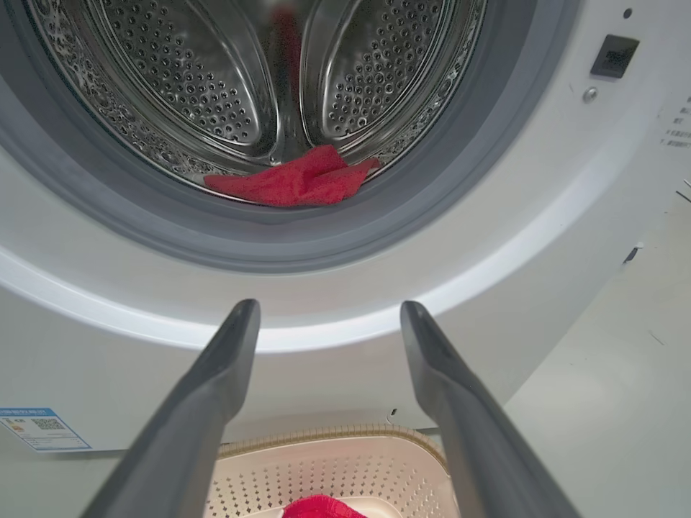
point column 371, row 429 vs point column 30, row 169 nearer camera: point column 30, row 169
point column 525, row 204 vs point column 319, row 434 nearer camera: point column 525, row 204
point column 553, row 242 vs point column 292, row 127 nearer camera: point column 553, row 242
